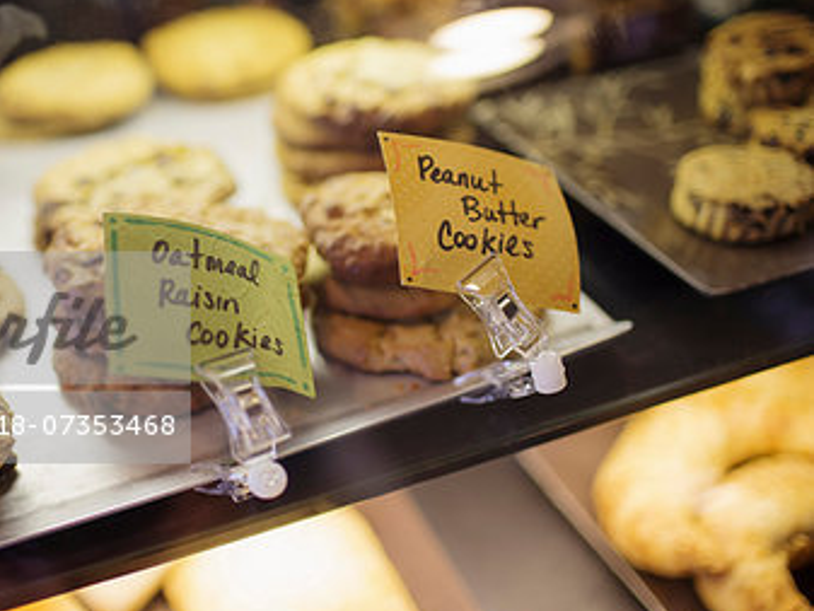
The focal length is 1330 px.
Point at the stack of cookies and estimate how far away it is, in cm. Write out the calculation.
Position in the image: (90, 286)
Endpoints: (59, 377), (221, 204)
Size in pixels = √((221 - 59)² + (377 - 204)²) = 237 px
True size ≈ 8.6 cm
Distance = focal length × true size / size in pixels = 1330 × 8.6 / 237 = 48.3 cm
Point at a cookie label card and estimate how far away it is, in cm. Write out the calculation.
Position in the image: (201, 303)
Endpoints: (107, 259), (307, 351)
Size in pixels = √((307 - 107)² + (351 - 259)²) = 220 px
True size ≈ 7.2 cm
Distance = focal length × true size / size in pixels = 1330 × 7.2 / 220 = 43.5 cm
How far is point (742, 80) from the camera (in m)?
0.626
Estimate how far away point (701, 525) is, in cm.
49.6
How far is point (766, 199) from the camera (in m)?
0.550
